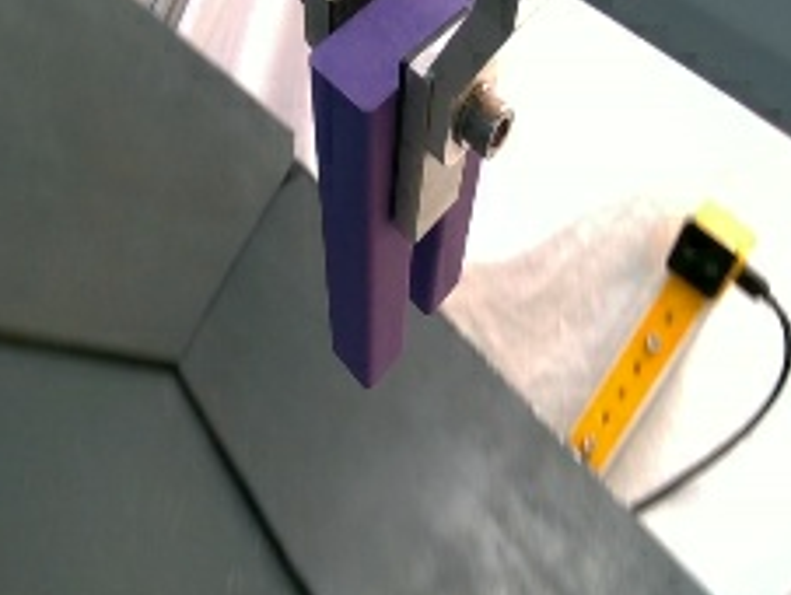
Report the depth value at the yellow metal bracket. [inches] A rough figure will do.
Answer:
16 in
